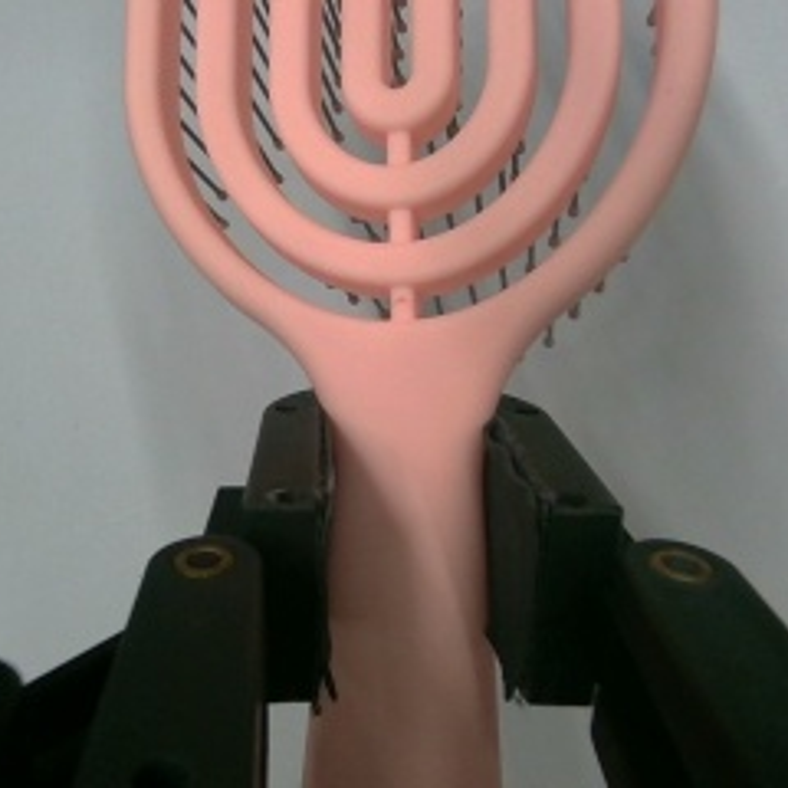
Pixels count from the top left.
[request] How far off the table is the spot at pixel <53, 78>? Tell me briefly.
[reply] The spot at pixel <53, 78> is 0.0in above the table.
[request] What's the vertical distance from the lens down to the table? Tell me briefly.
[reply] The lens's height over the table is 6.1in.
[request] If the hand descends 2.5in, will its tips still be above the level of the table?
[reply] nope
